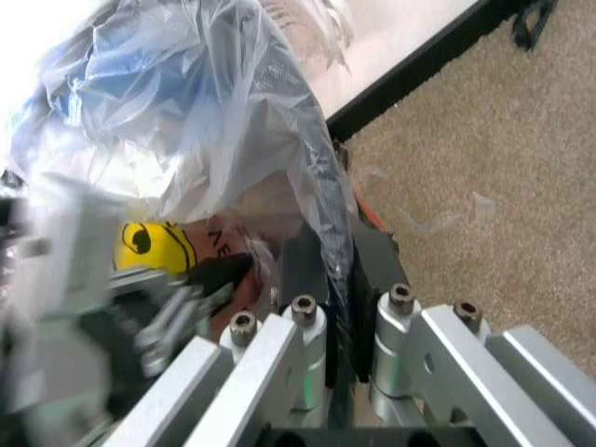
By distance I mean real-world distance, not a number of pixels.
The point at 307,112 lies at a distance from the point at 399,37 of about 39.6cm.
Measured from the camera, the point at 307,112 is 11.1cm away.
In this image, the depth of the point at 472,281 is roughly 36.0cm.
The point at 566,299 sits 30.8cm from the camera.
